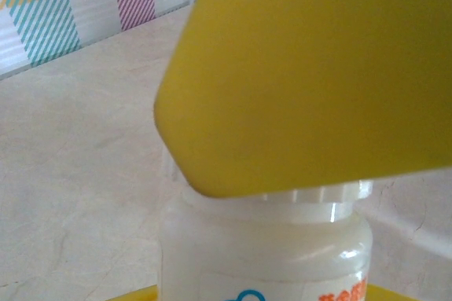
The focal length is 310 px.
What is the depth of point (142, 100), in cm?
46.1
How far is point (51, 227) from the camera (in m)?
0.32
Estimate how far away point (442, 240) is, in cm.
42.0
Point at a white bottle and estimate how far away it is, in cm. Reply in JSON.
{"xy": [263, 257], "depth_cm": 5.4}
